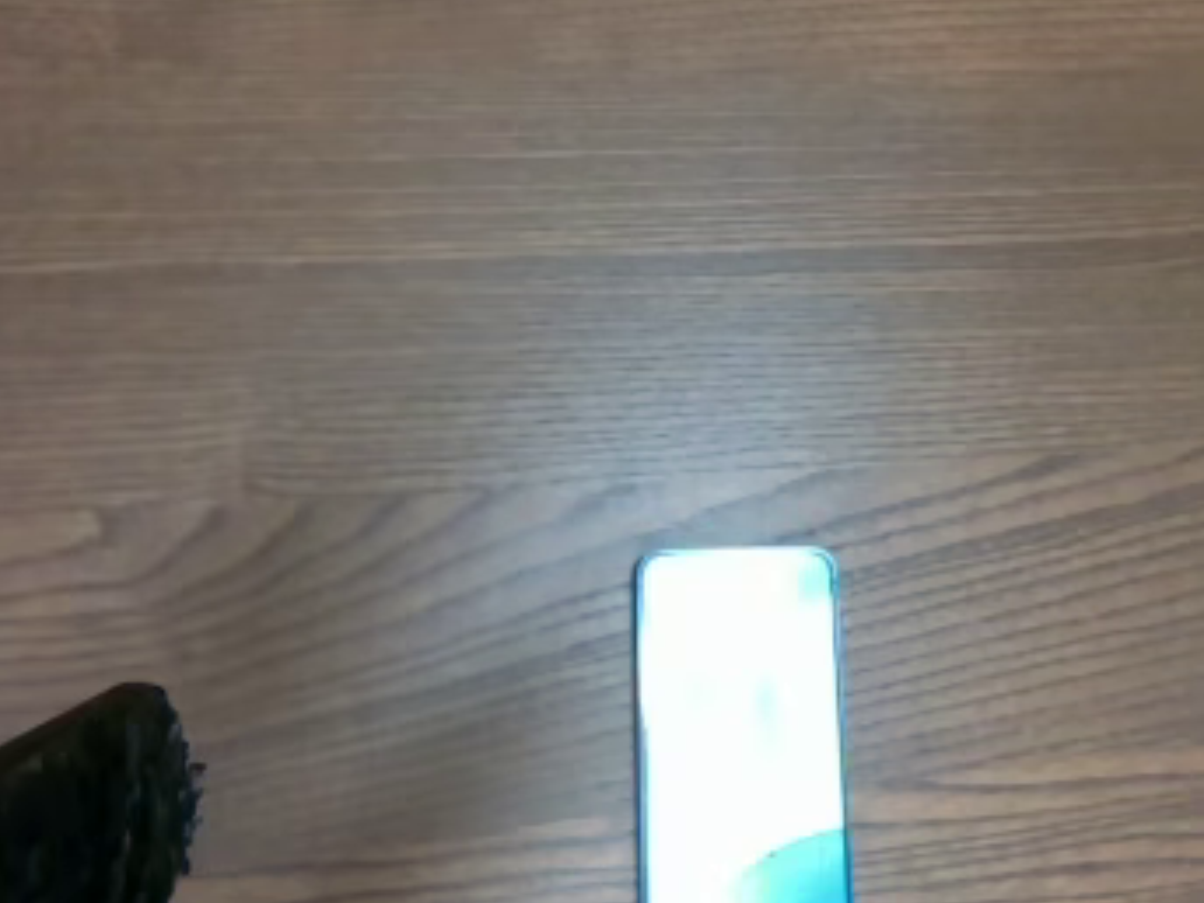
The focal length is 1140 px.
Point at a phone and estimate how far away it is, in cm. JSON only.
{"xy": [736, 628], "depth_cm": 42.3}
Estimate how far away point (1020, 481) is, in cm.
47.2
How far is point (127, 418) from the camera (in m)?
0.402
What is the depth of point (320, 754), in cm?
38.7
